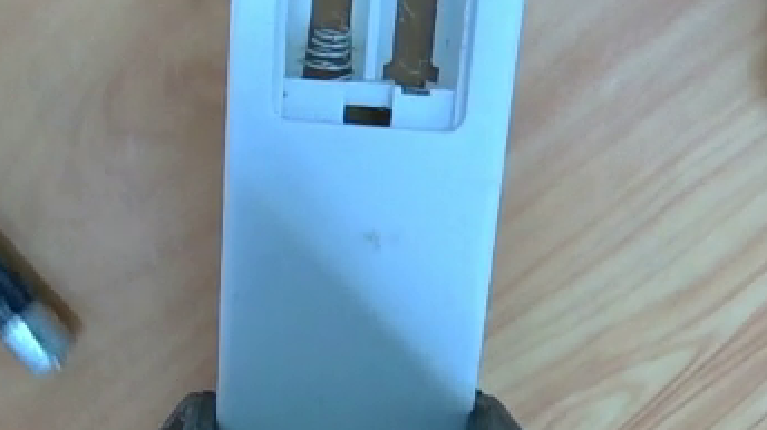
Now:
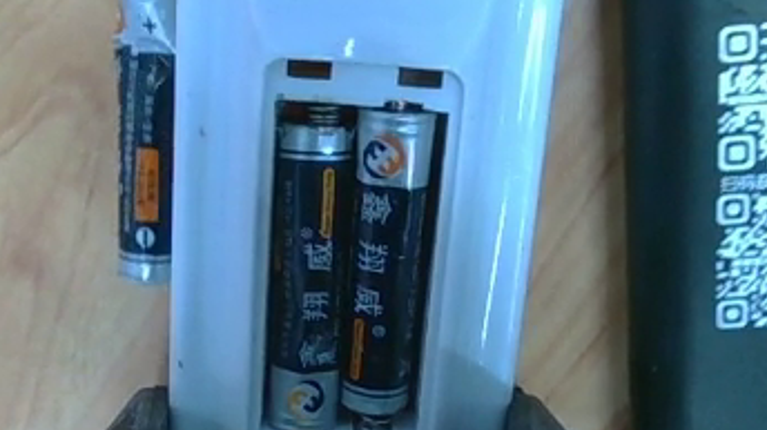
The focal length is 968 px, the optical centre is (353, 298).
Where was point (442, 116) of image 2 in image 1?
out of view
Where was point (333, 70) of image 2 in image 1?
out of view
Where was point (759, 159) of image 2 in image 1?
out of view
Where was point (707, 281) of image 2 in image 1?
out of view
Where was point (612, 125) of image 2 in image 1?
out of view
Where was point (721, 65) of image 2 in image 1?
out of view
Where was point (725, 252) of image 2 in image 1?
out of view
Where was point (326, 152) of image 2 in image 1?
out of view
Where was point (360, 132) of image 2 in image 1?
out of view
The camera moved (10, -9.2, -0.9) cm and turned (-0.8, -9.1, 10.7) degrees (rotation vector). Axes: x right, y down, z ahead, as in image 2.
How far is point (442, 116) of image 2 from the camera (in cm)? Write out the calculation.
Same point in image 1: out of view, so can't triangulate
Depth ~ 12.0 cm
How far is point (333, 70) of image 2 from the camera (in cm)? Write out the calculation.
Same point in image 1: out of view, so can't triangulate
Depth ~ 11.9 cm
